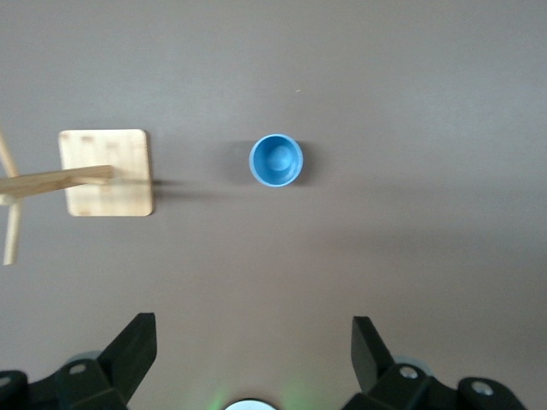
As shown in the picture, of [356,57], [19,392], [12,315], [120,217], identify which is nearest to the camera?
[19,392]

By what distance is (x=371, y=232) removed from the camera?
2.062ft

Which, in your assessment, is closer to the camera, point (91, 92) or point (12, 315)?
point (91, 92)

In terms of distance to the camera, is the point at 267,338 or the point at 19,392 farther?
the point at 267,338

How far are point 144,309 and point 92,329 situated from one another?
124mm

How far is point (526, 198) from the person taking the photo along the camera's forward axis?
60.5 cm

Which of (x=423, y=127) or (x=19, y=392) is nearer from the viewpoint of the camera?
(x=19, y=392)

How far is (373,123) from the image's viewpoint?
0.593 m

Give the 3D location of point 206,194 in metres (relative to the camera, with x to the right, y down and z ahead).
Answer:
(-0.125, -0.019, 0.629)

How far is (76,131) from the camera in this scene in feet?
1.992

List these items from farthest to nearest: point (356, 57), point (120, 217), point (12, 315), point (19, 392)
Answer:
point (12, 315) → point (120, 217) → point (356, 57) → point (19, 392)

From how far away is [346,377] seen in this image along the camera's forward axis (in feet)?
2.253

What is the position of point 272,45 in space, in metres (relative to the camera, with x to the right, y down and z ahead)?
(-0.002, -0.276, 0.576)

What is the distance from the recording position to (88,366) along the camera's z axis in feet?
0.347

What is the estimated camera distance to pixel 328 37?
57.0 cm

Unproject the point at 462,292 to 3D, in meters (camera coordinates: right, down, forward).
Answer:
(0.369, 0.172, 0.643)

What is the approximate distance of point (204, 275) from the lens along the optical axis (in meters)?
0.658

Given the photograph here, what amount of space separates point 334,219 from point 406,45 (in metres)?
0.326

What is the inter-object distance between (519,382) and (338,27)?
2.567 ft

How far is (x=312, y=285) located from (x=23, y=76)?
65.8 centimetres

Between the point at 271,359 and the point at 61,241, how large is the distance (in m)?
0.486

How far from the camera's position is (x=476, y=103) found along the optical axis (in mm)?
579
